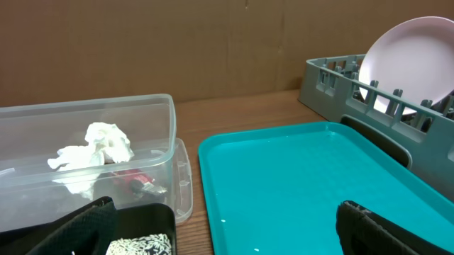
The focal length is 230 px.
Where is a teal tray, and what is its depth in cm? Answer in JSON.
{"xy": [282, 172], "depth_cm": 36.2}
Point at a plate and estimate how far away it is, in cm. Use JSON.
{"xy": [408, 59], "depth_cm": 44.5}
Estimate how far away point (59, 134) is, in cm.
37.2
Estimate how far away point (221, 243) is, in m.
0.256
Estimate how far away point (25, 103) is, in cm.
53.5
